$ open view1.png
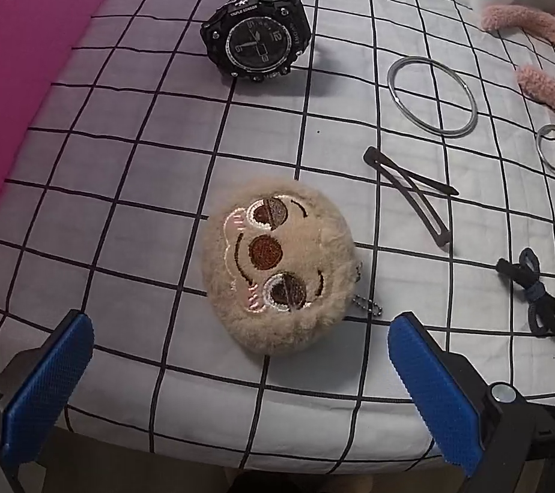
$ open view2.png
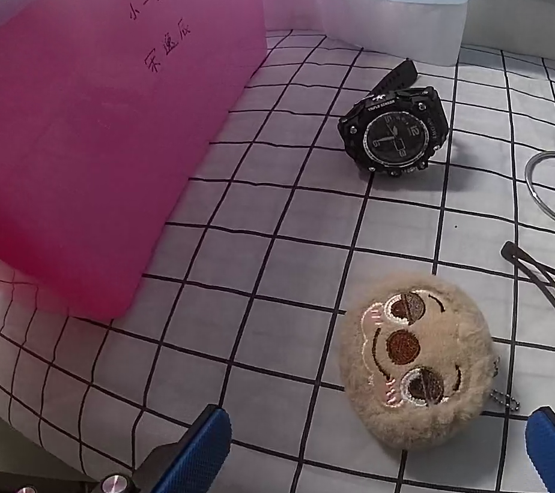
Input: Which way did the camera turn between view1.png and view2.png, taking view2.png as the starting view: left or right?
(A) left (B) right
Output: (B)
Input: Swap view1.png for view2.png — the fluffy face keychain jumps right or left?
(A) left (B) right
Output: (B)
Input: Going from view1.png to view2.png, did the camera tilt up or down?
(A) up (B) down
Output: (A)
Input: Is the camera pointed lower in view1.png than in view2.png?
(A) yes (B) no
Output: (A)
